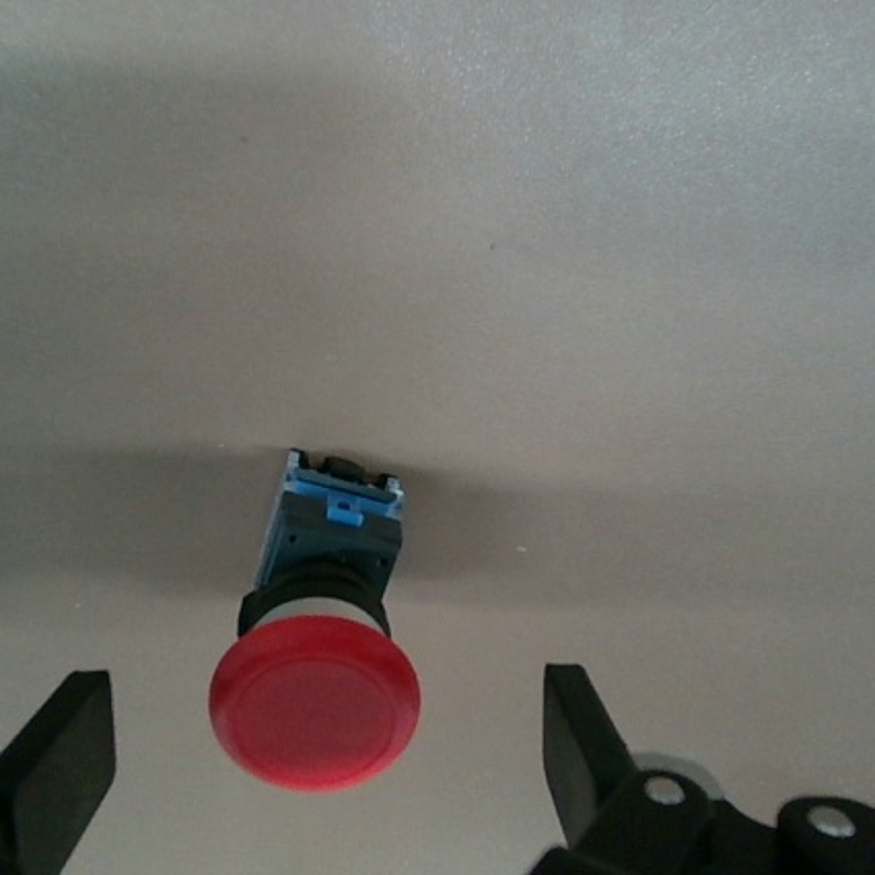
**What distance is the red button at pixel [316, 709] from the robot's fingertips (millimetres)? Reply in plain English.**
The distance from the fingertips to the red button at pixel [316, 709] is 24 millimetres.

